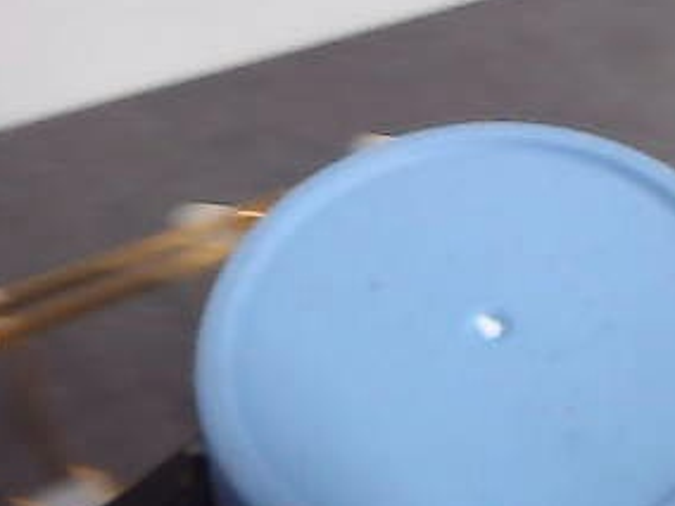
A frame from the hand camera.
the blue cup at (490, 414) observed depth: 0.094m.
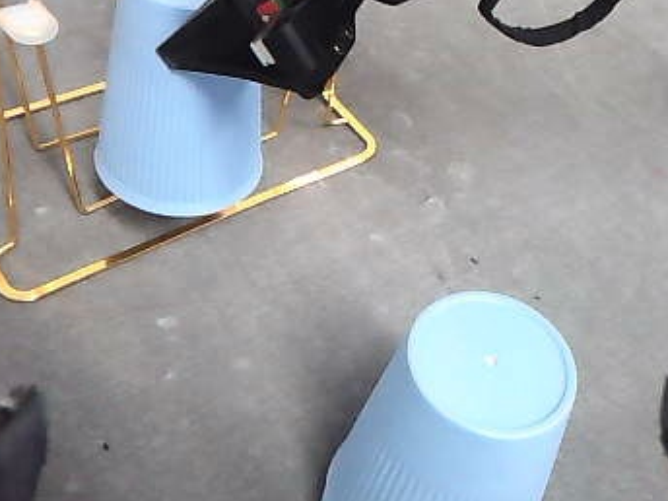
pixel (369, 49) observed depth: 0.598m.
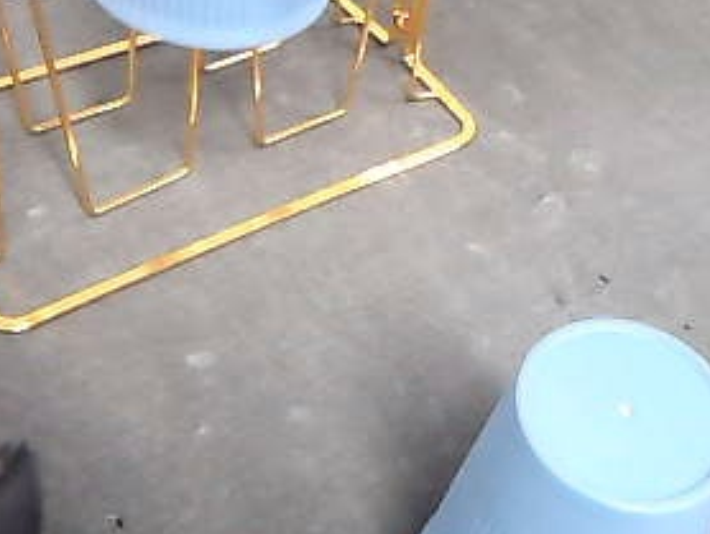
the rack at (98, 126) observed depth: 0.508m.
